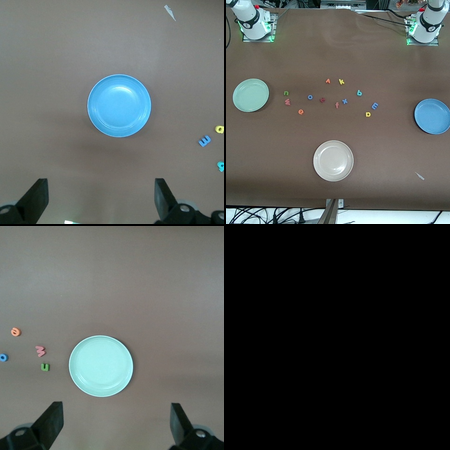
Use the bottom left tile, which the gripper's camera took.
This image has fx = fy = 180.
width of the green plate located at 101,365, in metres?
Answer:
About 0.200 metres.
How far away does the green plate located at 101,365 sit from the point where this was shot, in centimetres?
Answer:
Depth: 58.7 centimetres.
